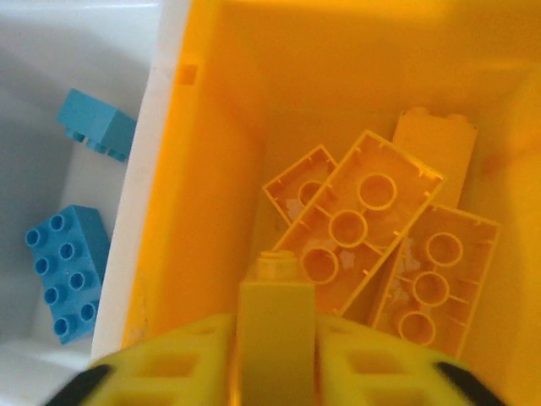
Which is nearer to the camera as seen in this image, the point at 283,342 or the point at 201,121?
the point at 283,342

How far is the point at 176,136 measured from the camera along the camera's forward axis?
0.100m

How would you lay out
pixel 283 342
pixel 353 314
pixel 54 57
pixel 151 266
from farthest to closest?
1. pixel 54 57
2. pixel 353 314
3. pixel 151 266
4. pixel 283 342

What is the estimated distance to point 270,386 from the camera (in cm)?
6.9

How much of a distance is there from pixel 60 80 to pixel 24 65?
1.6 centimetres

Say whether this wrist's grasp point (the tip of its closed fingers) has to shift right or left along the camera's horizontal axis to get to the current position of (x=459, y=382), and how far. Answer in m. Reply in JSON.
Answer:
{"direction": "right", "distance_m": 0.032}

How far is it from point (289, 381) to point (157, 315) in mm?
46

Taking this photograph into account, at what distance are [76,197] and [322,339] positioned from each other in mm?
180

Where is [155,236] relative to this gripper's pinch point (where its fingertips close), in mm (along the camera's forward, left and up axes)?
(5, 34, 26)

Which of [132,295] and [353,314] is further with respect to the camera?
[353,314]

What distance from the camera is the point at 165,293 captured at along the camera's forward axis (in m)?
0.099

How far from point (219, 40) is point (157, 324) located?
0.091 meters

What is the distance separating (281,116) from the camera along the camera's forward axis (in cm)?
16.1

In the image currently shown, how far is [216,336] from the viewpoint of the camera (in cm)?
7.5

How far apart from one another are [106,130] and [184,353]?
13.0 centimetres

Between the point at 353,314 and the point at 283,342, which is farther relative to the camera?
the point at 353,314

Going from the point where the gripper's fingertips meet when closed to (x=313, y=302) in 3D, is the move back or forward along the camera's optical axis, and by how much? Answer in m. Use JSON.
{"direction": "back", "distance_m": 0.024}

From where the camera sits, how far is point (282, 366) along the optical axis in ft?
0.227

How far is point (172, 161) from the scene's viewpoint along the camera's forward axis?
100mm

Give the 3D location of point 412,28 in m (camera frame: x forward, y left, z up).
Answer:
(0.108, -0.048, 0.058)

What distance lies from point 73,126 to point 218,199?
9.9 cm

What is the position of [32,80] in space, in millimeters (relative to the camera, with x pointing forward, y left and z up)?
(168, 120, 63)

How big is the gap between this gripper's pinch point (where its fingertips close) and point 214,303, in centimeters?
4.3

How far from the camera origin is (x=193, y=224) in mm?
110

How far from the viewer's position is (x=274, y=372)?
0.069 m

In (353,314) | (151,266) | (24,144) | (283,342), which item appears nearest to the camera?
(283,342)

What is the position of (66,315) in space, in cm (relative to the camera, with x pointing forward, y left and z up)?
(16.5, 10.1, -5.6)
